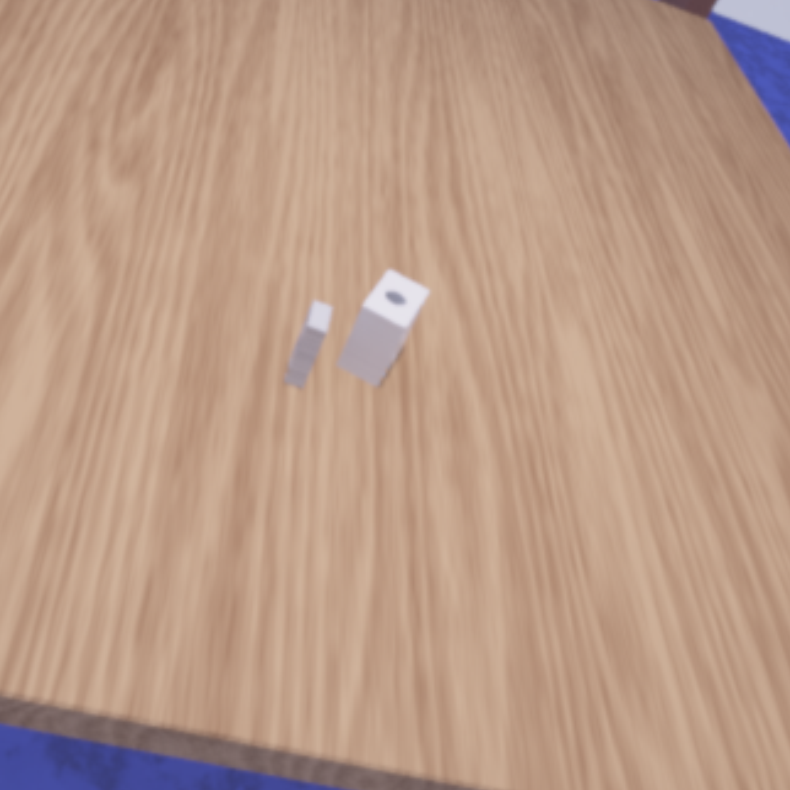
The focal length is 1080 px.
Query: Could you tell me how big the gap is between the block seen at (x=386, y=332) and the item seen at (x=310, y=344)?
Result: 24 mm
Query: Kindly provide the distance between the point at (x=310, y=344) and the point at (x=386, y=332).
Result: 64 mm
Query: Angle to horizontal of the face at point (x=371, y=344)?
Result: 90 degrees
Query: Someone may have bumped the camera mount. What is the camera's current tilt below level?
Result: 37 degrees
